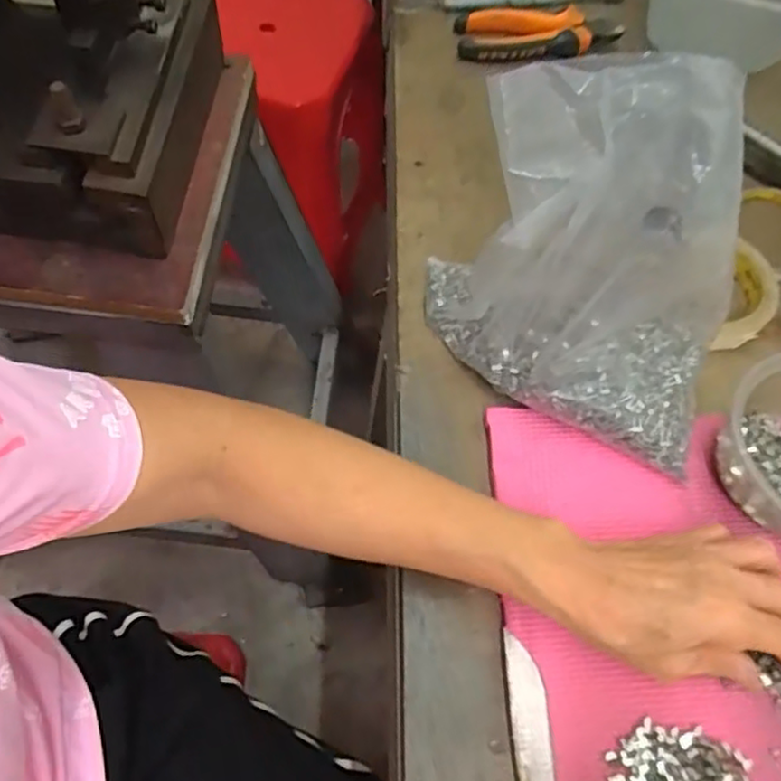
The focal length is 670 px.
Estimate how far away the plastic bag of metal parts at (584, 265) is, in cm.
38.7
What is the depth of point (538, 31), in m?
0.600
